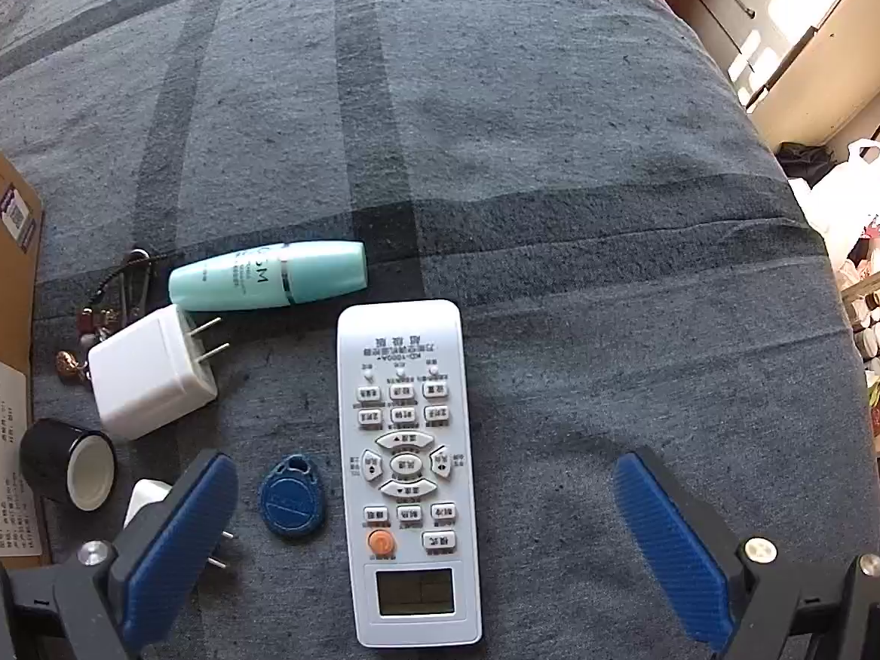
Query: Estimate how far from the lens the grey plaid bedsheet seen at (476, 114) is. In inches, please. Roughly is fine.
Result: approximately 9in
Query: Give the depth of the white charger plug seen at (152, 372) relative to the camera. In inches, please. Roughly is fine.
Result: approximately 6in
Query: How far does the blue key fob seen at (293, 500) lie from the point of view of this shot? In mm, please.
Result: approximately 164mm
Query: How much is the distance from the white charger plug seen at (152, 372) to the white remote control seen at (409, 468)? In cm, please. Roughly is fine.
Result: approximately 11cm
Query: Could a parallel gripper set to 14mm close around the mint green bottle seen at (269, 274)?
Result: nope
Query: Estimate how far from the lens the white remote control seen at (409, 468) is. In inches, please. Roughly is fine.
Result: approximately 6in
